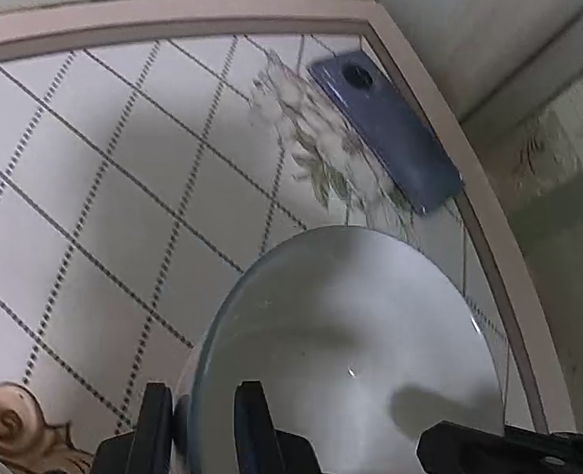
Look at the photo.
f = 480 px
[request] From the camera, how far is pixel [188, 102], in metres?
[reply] Estimated at 0.333 metres.
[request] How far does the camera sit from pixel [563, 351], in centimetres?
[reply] Roughly 52.2 centimetres.
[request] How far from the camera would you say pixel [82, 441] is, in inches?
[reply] Somewhere near 8.7 inches.
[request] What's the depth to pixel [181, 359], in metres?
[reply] I'd say 0.261 metres.
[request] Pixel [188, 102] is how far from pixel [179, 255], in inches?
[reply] Looks like 4.7 inches.
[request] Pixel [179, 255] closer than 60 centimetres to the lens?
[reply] Yes
